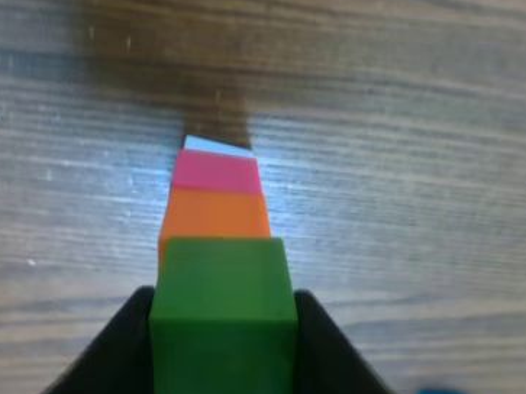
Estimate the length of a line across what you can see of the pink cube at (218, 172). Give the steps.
Actual size ≈ 2.7 cm
Edge pixels: (176, 167), (258, 177)
Size in pixels = √((258 - 176)² + (177 - 167)²) = 83 px
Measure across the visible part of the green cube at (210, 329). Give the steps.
Actual size ≈ 2.6 cm
Edge pixels: (149, 329), (296, 329)
Size in pixels = 296 - 149 = 147 px
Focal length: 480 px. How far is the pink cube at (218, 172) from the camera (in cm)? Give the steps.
Depth = focal length × actual size / size in pixels = 480 × 2.7 / 83 = 15.6 cm
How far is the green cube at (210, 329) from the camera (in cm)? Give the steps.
Depth = focal length × actual size / size in pixels = 480 × 2.6 / 147 = 8.5 cm
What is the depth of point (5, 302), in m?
0.205
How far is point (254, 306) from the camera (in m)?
0.085
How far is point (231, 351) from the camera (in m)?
0.084
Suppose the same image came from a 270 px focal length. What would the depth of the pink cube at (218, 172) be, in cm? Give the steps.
Depth = focal length × actual size / size in pixels = 270 × 2.7 / 83 = 8.8 cm
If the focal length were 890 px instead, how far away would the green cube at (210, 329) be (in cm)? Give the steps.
Depth = focal length × actual size / size in pixels = 890 × 2.6 / 147 = 15.7 cm
